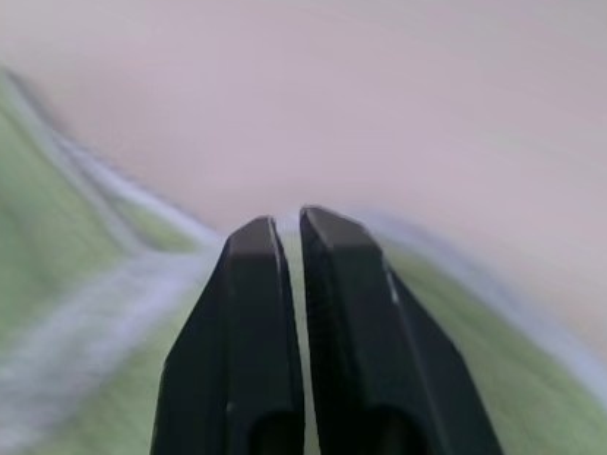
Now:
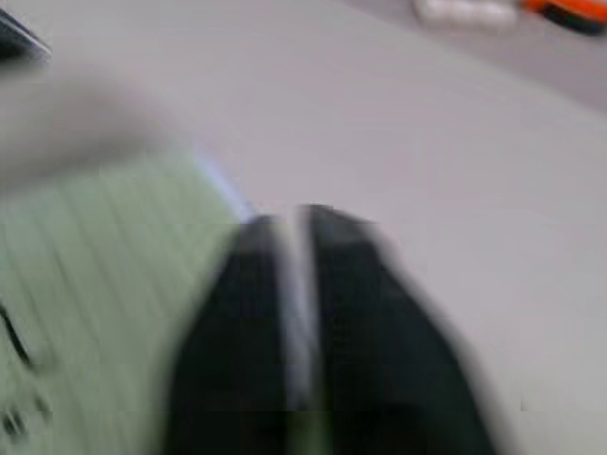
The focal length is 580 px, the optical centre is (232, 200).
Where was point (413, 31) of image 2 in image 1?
out of view
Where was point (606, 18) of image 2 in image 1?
out of view
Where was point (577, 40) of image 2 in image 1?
out of view
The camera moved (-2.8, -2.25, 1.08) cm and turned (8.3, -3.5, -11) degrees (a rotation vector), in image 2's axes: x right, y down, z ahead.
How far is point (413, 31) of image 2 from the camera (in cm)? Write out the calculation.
Same point in image 1: out of view, so can't triangulate
Depth by eye ≈ 46.9 cm
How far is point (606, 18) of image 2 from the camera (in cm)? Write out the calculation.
Same point in image 1: out of view, so can't triangulate
Depth by eye ≈ 49.3 cm
